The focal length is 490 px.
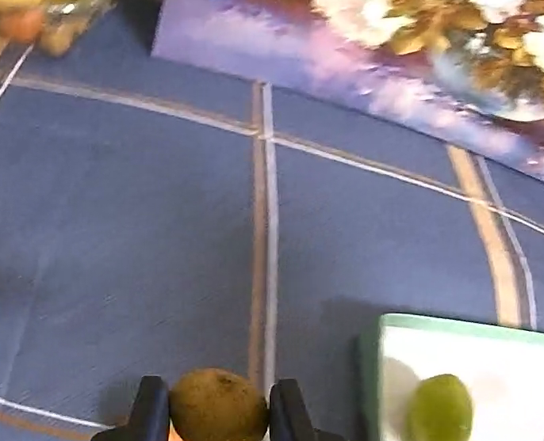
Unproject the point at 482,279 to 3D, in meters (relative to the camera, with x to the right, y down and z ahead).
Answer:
(0.170, 0.044, 0.363)

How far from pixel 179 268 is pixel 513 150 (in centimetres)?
38.8

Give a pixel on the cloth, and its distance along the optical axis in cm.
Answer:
[63,213], 26.8 cm

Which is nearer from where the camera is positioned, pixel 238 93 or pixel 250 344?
pixel 250 344

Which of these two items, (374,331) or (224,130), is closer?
(374,331)

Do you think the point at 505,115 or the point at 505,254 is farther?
the point at 505,115

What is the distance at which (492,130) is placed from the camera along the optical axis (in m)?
0.458

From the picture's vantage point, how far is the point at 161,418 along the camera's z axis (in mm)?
106

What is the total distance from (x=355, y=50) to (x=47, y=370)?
1.111 ft

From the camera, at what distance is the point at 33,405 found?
202 millimetres

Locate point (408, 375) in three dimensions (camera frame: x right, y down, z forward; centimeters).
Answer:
(8.9, 9.7, 29.0)

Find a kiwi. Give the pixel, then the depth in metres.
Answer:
(220,412), 0.112 metres

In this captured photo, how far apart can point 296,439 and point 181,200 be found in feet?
0.738

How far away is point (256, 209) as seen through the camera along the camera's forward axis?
32.0 cm

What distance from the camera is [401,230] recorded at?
1.183 feet

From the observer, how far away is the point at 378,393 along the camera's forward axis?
0.812 feet

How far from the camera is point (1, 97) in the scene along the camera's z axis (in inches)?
11.83

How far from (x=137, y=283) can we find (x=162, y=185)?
0.072 meters

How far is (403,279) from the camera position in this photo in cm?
33.3
